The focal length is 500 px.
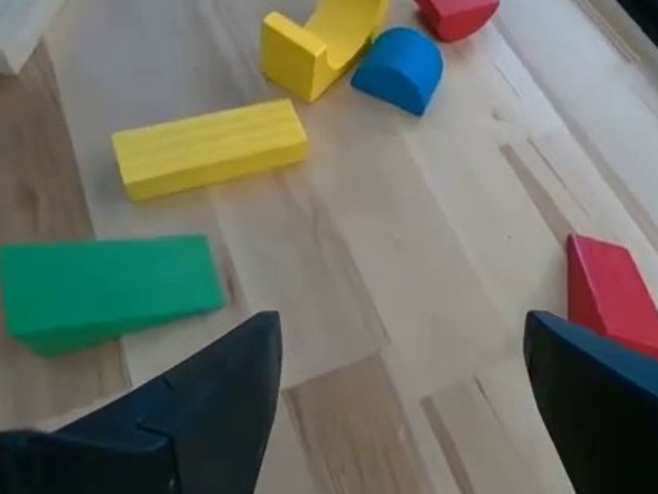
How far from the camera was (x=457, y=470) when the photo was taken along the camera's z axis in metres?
0.169

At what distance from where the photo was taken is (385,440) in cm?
17.0

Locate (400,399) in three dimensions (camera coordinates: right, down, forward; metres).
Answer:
(0.026, 0.054, 0.177)

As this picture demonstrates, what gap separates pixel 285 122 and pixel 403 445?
5.18 inches

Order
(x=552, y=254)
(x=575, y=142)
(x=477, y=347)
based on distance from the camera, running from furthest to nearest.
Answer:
(x=575, y=142), (x=552, y=254), (x=477, y=347)

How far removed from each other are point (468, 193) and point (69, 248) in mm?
157

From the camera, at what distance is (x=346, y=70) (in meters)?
0.241

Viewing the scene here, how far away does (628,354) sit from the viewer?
0.079m

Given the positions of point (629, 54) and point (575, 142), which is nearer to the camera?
point (575, 142)

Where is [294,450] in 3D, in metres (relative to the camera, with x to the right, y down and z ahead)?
(-0.011, 0.067, 0.166)

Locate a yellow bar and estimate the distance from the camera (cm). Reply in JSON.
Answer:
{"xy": [209, 146], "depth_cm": 19.7}

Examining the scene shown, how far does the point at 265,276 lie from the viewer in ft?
0.630

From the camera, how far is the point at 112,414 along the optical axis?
0.066 meters

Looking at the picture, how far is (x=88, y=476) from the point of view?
0.149ft

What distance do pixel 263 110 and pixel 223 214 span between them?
0.046 m

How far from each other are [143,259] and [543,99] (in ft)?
0.682

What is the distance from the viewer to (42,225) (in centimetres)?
19.0

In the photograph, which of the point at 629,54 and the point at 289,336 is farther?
the point at 629,54

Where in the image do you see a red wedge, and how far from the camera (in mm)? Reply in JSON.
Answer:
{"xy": [618, 296], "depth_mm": 188}
